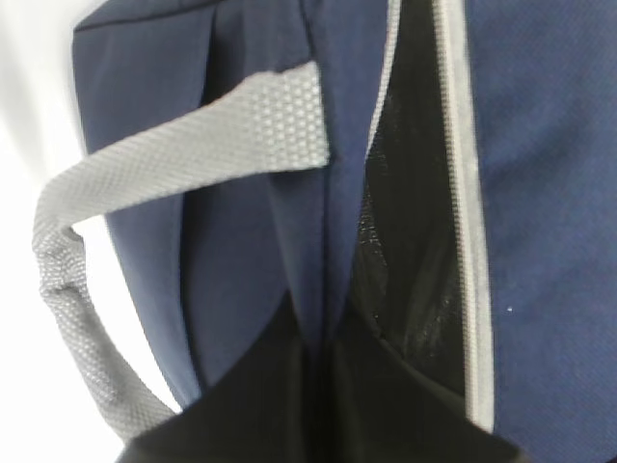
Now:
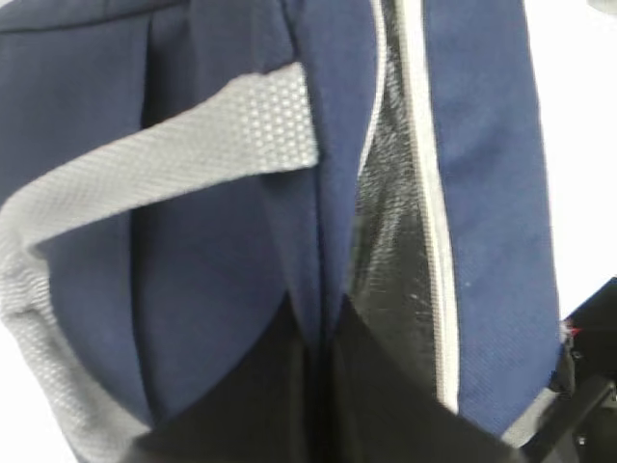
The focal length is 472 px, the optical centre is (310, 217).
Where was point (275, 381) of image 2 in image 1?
on the gripper
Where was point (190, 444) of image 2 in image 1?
on the gripper
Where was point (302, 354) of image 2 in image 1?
on the gripper
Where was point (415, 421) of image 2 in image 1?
on the gripper
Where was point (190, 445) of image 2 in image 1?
on the gripper
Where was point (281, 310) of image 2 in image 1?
on the gripper
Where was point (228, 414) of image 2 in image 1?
on the gripper
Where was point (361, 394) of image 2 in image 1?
on the gripper
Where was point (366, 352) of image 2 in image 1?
on the gripper
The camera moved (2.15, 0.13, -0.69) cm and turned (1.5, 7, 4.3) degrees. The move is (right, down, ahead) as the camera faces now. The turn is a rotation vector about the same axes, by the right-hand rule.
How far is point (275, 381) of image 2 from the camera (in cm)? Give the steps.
Same point in image 1: it moves with the camera, so can't triangulate
Depth ≈ 8.0 cm
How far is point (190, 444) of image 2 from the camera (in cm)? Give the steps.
Same point in image 1: it moves with the camera, so can't triangulate
Depth ≈ 5.9 cm
